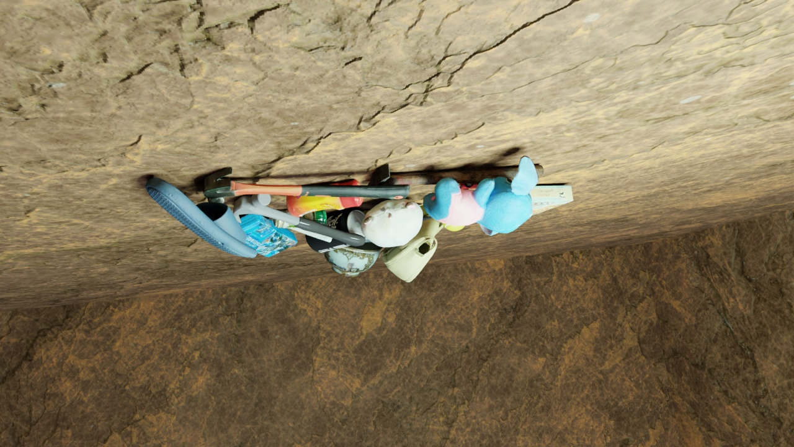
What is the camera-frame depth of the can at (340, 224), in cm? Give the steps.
Edge pixels: (305, 238), (362, 219)
Physical size across the line of sight ≈ 13.8 cm
Size in pixels = √((362 − 305)² + (238 − 219)²) = 60 px
Focal length ≈ 570 px
Depth = focal length × physical size ÷ size in pixels = 570 × 13.8 ÷ 60 = 131.1 cm
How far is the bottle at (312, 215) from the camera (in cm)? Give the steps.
Edge pixels: (274, 222), (327, 216)
Physical size across the line of sight ≈ 11.4 cm
Size in pixels = √((327 − 274)² + (222 − 216)²) = 53 px
Depth = focal length × physical size ÷ size in pixels = 570 × 11.4 ÷ 53 = 122.6 cm
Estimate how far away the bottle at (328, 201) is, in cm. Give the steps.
Edge pixels: (287, 211), (362, 197)
Physical size across the line of sight ≈ 13.8 cm
Size in pixels = √((362 − 287)² + (211 − 197)²) = 76 px
Depth = focal length × physical size ÷ size in pixels = 570 × 13.8 ÷ 76 = 103.5 cm
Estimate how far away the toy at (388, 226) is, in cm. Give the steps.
Edge pixels: (362, 224), (422, 224)
Physical size across the line of sight ≈ 13.4 cm
Size in pixels = 422 − 362 = 60 px
Depth = focal length × physical size ÷ size in pixels = 570 × 13.4 ÷ 60 = 127.3 cm
